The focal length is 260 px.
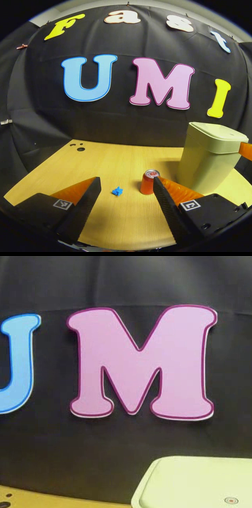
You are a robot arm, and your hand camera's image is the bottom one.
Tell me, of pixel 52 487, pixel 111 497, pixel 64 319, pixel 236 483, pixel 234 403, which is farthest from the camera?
pixel 52 487

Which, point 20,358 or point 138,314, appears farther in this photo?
point 20,358

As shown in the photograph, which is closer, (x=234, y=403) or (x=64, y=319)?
(x=234, y=403)

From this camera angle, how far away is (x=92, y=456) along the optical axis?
668mm

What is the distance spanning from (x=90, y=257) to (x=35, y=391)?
43.2 cm

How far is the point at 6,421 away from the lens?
695mm

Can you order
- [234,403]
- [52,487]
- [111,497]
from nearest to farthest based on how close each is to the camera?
[234,403] < [111,497] < [52,487]

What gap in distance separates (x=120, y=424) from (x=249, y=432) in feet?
1.043

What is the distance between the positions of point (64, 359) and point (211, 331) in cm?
35.7

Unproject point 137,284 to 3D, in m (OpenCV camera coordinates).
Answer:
(0.019, -0.269, 0.575)

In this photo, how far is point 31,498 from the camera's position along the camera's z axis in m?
0.762

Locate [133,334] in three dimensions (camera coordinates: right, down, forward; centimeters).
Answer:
(1.5, -12.5, 58.4)

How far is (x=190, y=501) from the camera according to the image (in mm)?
207

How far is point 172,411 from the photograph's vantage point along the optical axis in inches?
22.75

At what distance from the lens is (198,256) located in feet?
1.753

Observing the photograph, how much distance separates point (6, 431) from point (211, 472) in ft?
2.085

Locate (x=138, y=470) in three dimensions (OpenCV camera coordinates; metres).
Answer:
(0.032, 0.269, 0.639)

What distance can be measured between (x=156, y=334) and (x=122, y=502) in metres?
0.562

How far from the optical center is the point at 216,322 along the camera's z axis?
0.536 meters

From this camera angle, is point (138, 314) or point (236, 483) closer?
point (236, 483)

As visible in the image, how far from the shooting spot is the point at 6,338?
2.126 feet

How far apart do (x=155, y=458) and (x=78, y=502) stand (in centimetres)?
34.4

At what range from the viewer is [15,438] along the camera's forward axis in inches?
27.81
